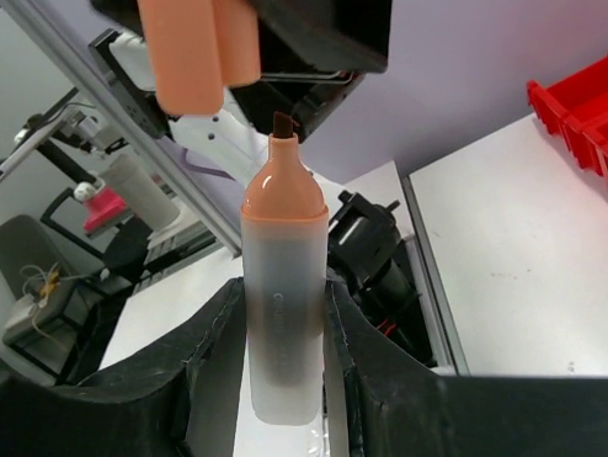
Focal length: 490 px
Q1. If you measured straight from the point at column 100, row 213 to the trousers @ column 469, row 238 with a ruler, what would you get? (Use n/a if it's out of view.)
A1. n/a

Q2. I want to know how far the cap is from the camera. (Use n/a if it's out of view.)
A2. Roughly 8.8 centimeters.

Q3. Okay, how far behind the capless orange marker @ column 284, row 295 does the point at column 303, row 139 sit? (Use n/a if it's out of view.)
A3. 18.1 centimeters behind.

